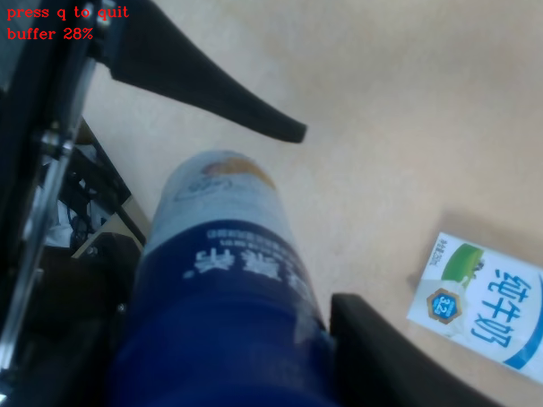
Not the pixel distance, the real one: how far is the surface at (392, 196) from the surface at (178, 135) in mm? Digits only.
261

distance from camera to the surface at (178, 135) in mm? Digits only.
604

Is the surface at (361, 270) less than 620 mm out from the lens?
Yep

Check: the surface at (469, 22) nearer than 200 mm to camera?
Nope

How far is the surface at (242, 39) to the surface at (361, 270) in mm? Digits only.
283

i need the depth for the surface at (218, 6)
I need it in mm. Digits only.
614

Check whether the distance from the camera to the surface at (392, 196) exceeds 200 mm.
Yep

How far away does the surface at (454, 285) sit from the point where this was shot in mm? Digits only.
377

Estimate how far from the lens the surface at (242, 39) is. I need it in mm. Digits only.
584

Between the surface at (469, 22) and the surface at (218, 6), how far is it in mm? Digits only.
282

